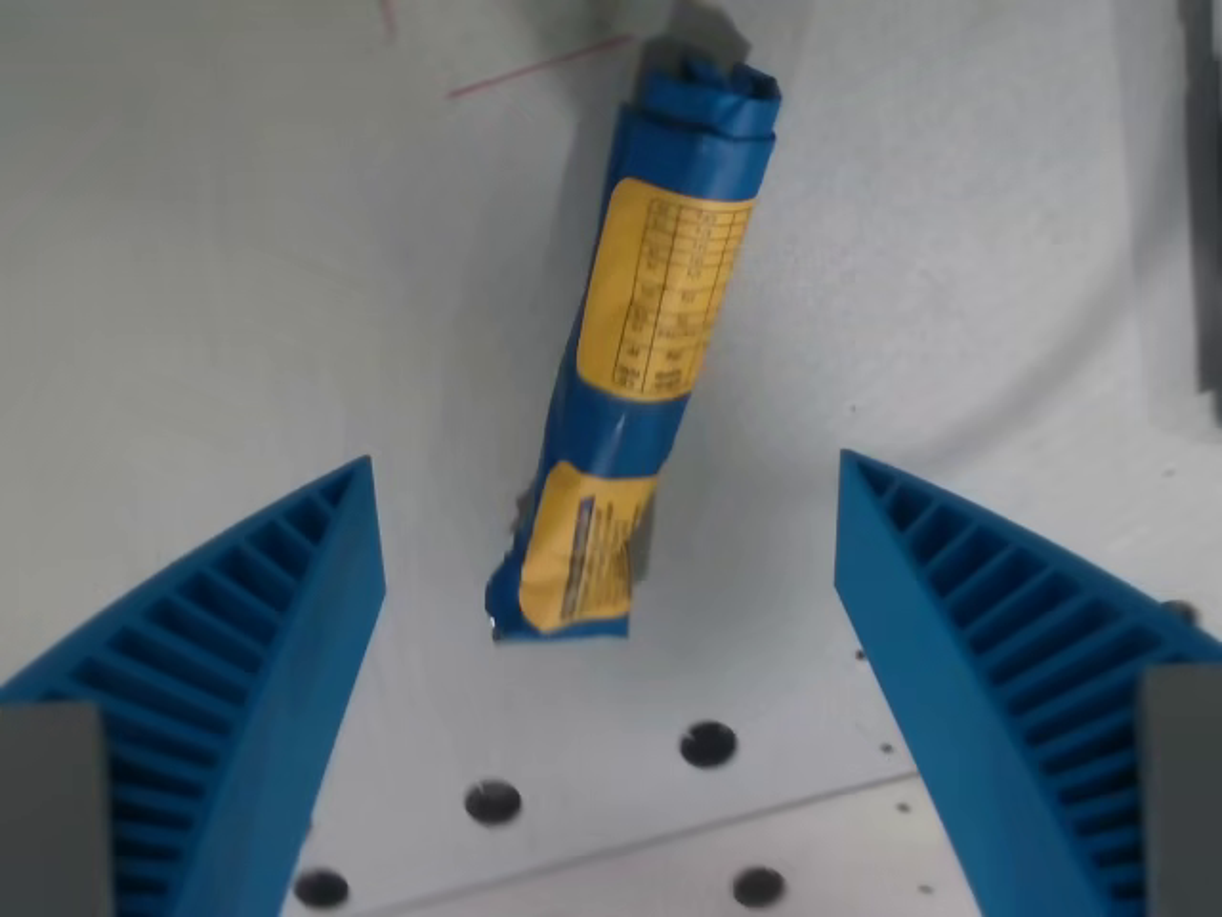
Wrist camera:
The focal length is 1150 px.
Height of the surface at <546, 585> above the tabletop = 30 millimetres
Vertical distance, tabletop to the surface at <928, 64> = 0 millimetres
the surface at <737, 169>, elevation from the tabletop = 34 millimetres
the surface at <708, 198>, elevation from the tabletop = 36 millimetres
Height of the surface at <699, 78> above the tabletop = 26 millimetres
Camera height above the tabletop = 287 millimetres
